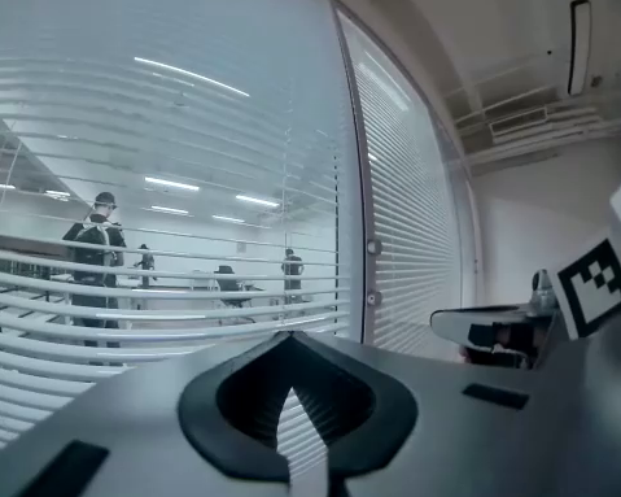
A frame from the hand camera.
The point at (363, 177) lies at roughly 39.0 cm from the camera.
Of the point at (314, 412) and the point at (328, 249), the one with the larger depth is the point at (328, 249).
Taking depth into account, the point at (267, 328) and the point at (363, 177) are 33.8 cm apart.
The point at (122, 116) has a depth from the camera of 13.6 cm.
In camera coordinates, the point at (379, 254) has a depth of 38.9 cm.
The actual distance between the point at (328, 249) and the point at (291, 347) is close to 23.9 cm.
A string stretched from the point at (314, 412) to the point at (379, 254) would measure 33.8 cm.
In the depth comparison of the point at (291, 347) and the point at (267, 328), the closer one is the point at (291, 347).
